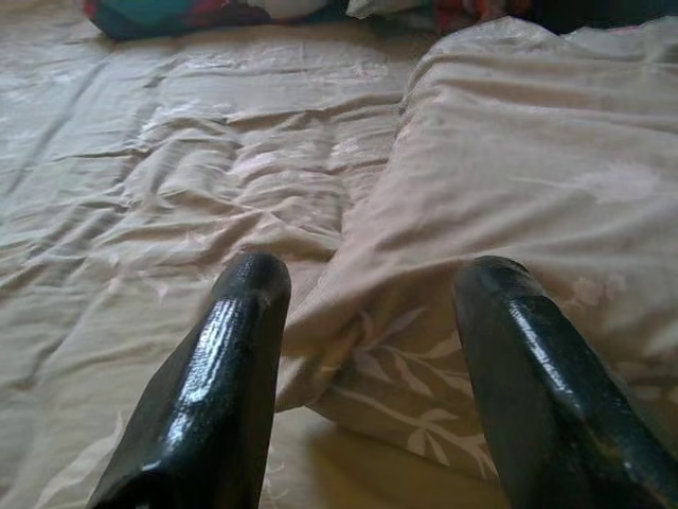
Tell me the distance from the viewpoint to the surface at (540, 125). Close to 39.4 cm.
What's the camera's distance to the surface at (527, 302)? About 7.5 cm from the camera.
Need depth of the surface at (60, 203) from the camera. That's 52.4 cm.
